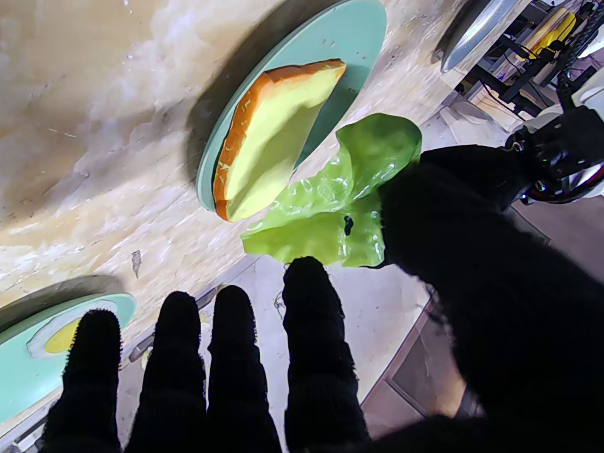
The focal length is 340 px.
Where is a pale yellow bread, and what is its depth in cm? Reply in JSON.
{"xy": [282, 101], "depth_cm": 22.0}
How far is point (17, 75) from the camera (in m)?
0.114
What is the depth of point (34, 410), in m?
0.406
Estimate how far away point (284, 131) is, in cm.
25.7
